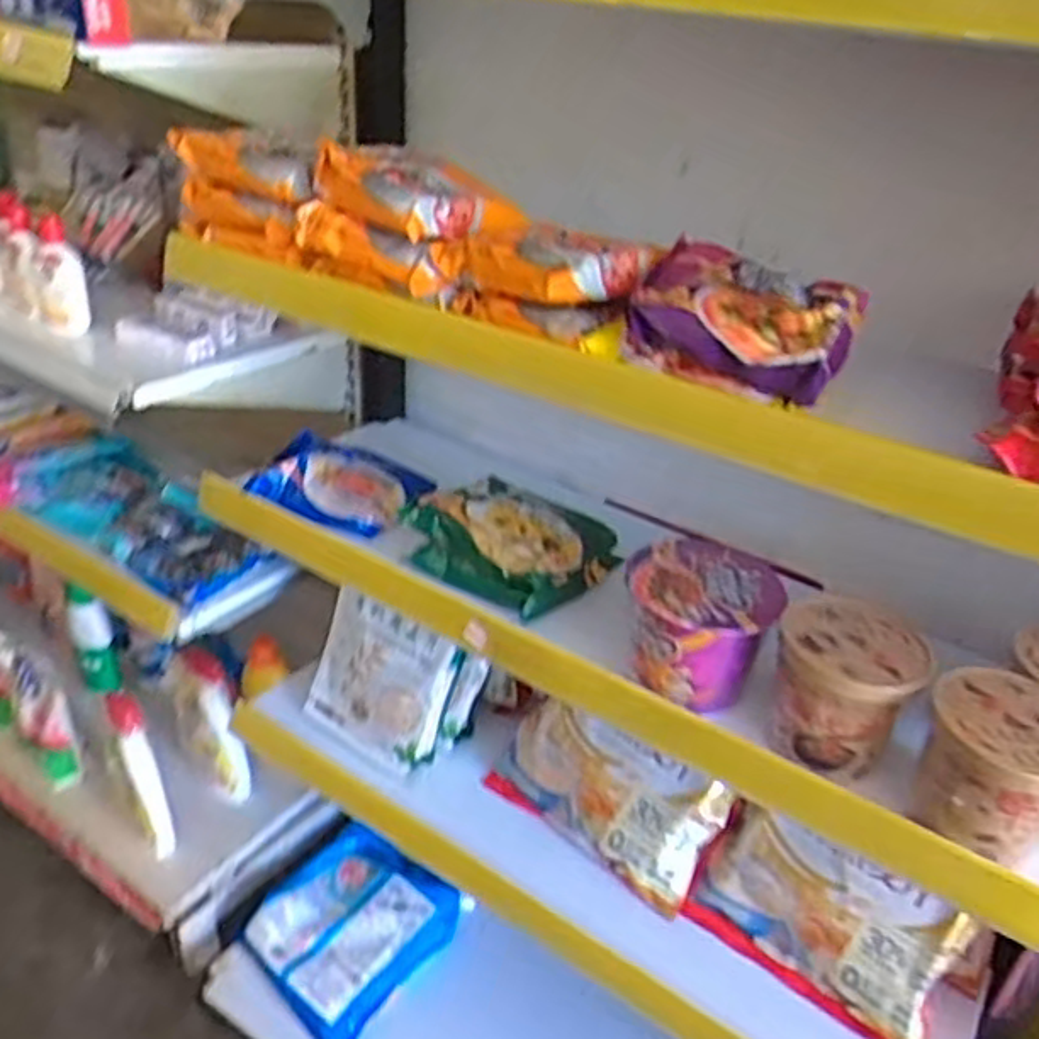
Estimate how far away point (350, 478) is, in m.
1.007
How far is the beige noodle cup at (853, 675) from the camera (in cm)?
76.0
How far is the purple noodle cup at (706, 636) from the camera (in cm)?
80.3
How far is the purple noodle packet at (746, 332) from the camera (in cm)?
66.9
